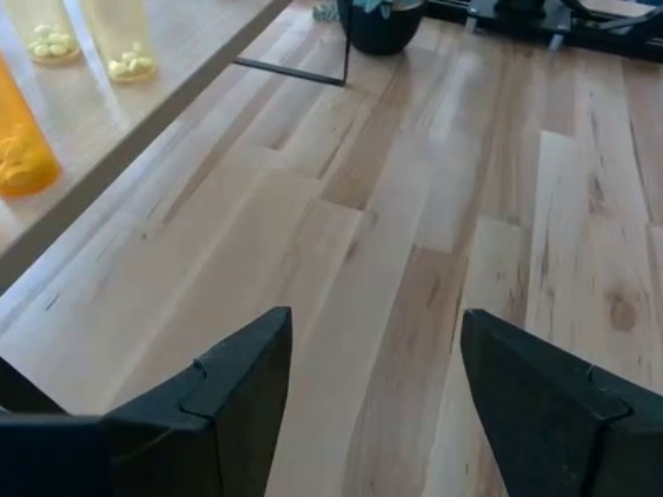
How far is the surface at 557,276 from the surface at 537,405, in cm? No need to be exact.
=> around 29cm
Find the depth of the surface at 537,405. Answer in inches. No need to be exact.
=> around 3in
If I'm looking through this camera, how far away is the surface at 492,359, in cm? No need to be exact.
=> around 9cm
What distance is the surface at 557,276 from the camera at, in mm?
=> around 326mm
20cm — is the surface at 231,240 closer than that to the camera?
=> no
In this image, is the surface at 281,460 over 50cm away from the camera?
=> no
